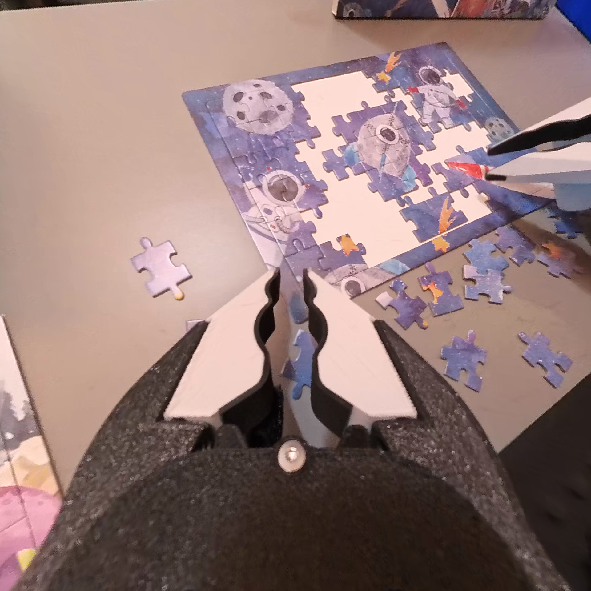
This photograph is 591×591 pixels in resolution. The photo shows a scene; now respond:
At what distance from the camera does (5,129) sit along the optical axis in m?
0.176

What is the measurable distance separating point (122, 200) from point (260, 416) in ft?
0.595

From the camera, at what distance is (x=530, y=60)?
0.970 ft

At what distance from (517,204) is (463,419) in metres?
0.256

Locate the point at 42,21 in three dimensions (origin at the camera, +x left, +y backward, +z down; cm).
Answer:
(21.3, -20.9, -23.0)

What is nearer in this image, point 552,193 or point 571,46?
point 552,193

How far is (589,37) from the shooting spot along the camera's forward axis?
327 mm

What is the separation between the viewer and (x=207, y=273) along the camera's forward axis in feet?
0.552

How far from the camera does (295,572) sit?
38 mm

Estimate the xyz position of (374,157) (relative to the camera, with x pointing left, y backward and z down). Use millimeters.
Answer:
(-69, -218, -121)

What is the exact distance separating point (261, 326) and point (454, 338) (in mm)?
154

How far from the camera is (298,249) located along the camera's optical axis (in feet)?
0.599

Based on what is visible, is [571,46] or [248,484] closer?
[248,484]

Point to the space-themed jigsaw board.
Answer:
(345, 204)

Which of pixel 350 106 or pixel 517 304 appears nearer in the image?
pixel 517 304

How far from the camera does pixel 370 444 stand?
61 mm

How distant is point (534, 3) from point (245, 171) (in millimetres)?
443

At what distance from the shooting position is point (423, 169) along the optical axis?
0.730ft

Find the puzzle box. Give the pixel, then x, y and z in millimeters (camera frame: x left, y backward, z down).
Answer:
(438,8), at (-163, -284, -329)
